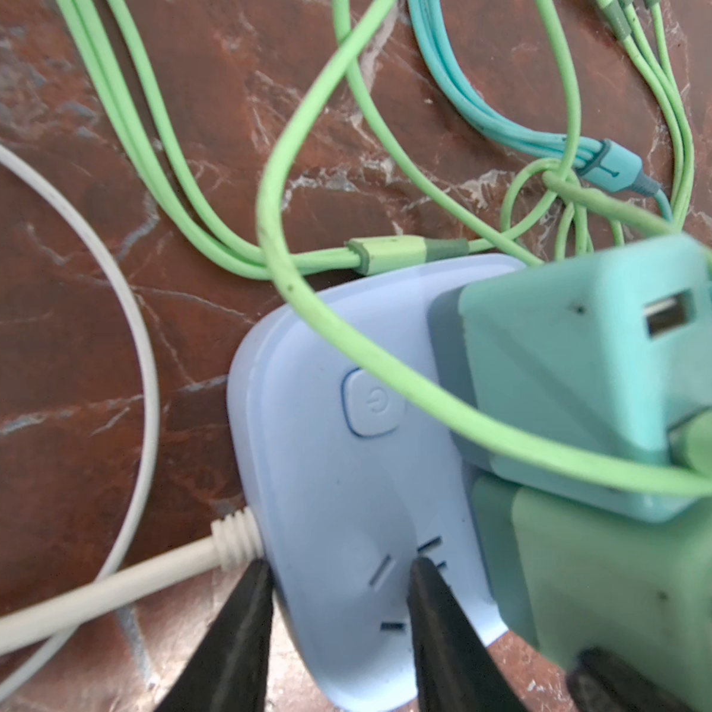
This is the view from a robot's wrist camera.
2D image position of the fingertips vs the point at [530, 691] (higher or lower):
Higher.
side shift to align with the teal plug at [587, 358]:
Right 0.04 meters.
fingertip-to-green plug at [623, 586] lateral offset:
Right 0.05 meters.
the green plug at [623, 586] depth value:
0.07 meters.
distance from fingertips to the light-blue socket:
0.03 meters.
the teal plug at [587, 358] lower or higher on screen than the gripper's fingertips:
Higher.
